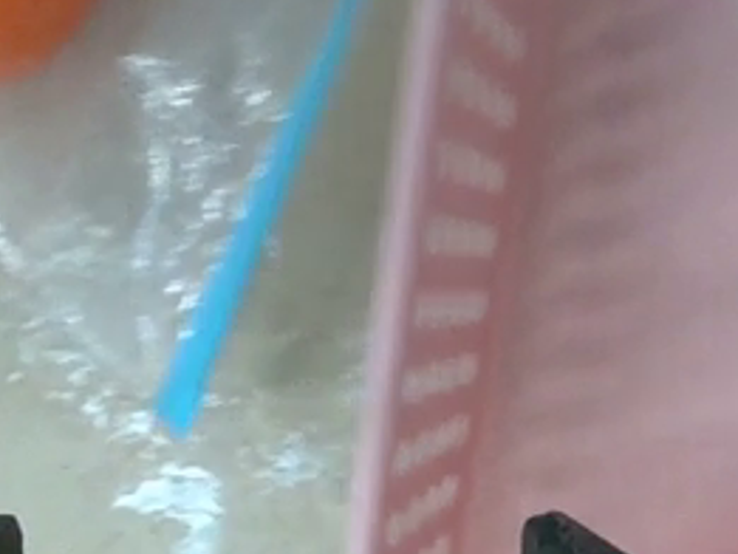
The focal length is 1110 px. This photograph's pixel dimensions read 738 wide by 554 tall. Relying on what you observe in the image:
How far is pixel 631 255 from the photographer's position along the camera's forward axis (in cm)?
27.7

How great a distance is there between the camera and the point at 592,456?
0.28 metres

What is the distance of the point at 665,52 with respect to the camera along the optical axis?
275 mm

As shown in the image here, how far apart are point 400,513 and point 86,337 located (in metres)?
0.13

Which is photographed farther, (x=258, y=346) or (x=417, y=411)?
(x=258, y=346)

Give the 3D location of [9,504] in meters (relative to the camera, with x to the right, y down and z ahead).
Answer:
(-0.109, 0.069, 0.324)

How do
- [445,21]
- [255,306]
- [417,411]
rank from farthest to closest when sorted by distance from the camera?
[255,306] > [417,411] > [445,21]

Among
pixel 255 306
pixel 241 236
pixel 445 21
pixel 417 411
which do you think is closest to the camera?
pixel 445 21

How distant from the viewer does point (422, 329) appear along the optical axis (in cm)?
22.1

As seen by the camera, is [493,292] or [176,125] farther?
[176,125]

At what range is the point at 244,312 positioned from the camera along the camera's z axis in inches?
12.00

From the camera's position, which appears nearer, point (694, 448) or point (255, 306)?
point (694, 448)

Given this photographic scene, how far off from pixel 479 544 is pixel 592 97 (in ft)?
0.38

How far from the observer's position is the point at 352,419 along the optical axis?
29.7cm

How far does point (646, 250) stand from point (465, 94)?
0.08m

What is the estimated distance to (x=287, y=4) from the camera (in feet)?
0.99

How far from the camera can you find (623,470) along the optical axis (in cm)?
27.8

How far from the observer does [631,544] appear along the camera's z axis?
0.28 metres

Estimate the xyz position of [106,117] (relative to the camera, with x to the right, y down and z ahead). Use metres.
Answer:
(-0.074, -0.044, 0.314)

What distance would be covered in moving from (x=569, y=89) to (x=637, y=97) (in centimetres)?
1.6

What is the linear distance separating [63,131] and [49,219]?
0.03 m

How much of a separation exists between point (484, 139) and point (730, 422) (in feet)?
0.30

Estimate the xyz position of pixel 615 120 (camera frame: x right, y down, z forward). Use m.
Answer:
(0.058, -0.037, 0.278)
